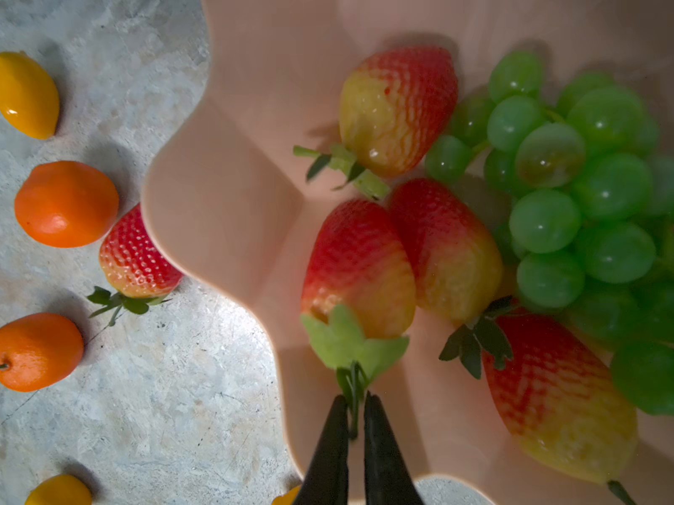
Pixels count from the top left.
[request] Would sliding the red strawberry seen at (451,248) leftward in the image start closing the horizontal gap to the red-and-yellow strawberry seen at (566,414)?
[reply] no
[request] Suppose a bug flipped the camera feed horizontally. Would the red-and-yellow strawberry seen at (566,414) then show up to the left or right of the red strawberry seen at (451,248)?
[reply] left
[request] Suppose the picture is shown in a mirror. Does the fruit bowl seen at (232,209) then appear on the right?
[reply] yes
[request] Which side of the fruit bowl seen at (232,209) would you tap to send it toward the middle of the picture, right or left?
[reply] left
